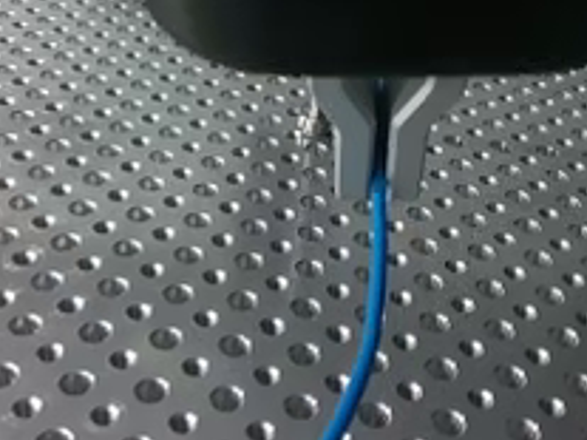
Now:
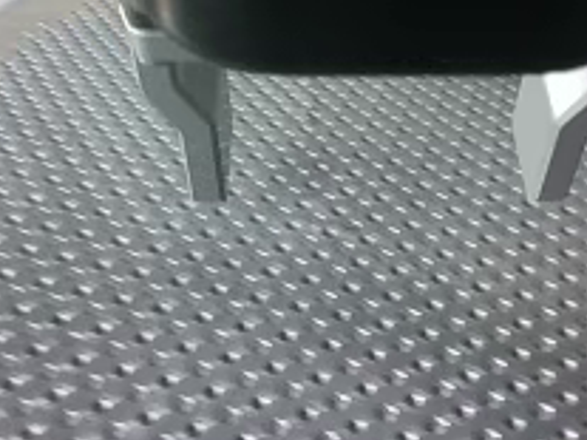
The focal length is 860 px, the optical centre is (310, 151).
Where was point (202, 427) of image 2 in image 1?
out of view
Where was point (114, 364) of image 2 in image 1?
out of view
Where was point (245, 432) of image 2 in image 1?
out of view
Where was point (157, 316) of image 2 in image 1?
out of view
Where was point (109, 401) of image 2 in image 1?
out of view
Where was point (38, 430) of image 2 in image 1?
out of view
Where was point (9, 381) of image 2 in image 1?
out of view
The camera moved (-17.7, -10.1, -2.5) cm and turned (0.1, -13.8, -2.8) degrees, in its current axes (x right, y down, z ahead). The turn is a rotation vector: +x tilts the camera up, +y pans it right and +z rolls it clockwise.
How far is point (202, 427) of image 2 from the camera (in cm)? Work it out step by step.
Match in image 1: out of view, so can't triangulate
Estimated depth ≈ 34.0 cm
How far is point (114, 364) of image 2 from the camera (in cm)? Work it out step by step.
Match in image 1: out of view, so can't triangulate
Estimated depth ≈ 36.5 cm
